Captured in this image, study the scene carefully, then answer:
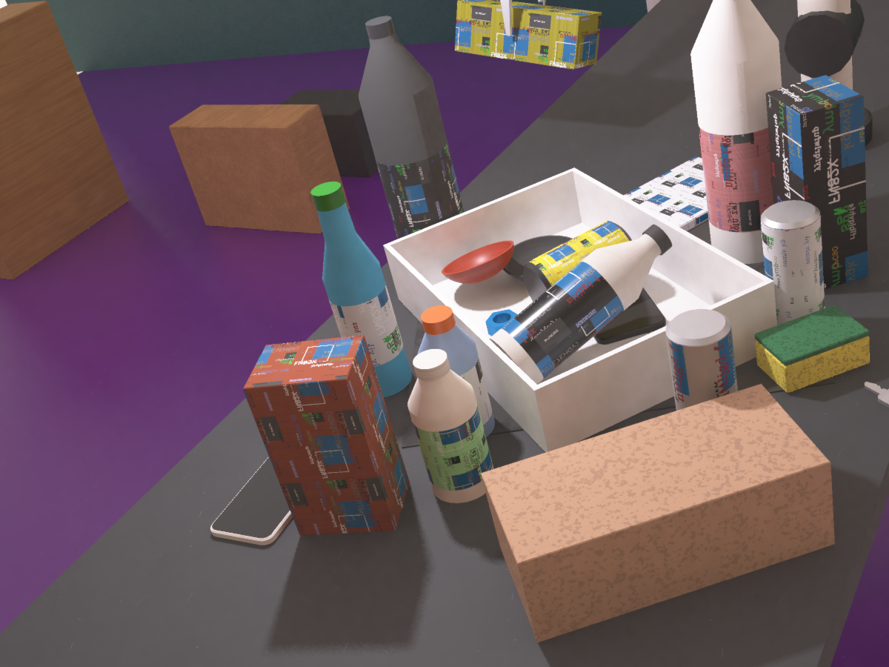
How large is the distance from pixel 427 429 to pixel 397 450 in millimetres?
64

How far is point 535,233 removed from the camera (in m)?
1.361

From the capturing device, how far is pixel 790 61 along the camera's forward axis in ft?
4.421

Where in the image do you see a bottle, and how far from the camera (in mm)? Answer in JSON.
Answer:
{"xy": [580, 304], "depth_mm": 1071}

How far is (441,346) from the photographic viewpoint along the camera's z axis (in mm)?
1008

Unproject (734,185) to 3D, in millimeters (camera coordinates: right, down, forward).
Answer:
(309, -158, 1172)

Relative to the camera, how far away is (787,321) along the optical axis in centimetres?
106.0

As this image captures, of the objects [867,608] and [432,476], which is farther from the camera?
[867,608]

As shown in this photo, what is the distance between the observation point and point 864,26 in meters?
1.741

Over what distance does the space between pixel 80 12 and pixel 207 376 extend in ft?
11.812

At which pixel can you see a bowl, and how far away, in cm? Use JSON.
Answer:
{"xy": [477, 259], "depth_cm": 130.7}

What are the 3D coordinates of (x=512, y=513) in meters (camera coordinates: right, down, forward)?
(0.052, 0.137, 0.836)

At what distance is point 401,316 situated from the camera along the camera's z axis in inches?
51.01

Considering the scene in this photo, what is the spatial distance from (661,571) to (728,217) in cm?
50.4

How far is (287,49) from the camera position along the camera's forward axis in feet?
17.699

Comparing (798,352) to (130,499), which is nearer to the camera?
(798,352)

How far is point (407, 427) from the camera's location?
3.614 feet

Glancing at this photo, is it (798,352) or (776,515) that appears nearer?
(776,515)

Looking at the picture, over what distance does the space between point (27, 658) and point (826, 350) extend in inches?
29.72
